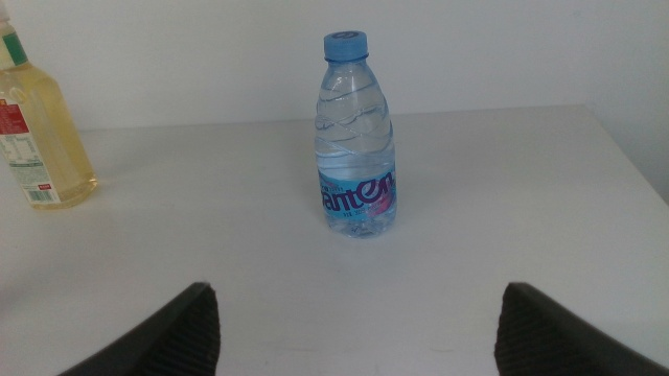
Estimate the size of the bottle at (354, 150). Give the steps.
Real span ~ 16.8 cm
Opposite edges: (343, 31), (363, 237)
Span in the image = sqrt((363 - 343)**2 + (237 - 31)**2) = 207 px
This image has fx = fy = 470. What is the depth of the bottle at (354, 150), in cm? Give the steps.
Distance from the camera = focal length * real span / span in the image = 470 * 16.8 / 207 = 38.1 cm
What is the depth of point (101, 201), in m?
0.52
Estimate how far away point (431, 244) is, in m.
0.39
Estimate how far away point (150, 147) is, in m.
0.63
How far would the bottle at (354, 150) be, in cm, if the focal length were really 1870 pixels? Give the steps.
Distance from the camera = focal length * real span / span in the image = 1870 * 16.8 / 207 = 151.8 cm
